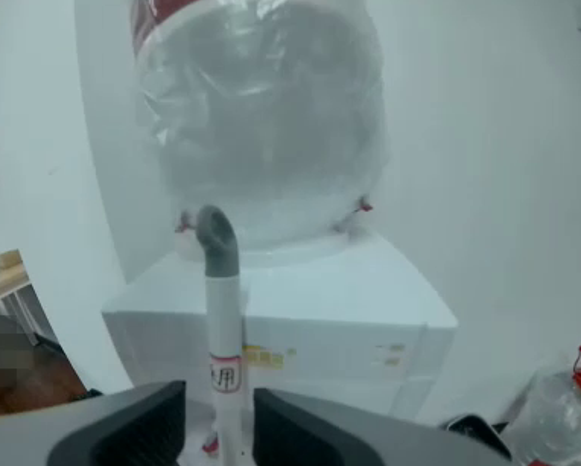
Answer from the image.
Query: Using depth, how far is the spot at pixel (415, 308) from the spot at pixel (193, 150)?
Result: roughly 205 millimeters
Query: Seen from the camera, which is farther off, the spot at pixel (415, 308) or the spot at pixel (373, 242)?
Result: Looks like the spot at pixel (373, 242).
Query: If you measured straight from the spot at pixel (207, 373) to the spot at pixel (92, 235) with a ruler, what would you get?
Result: Around 395 millimeters, point to point.
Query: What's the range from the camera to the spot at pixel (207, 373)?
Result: That's 158 millimeters.
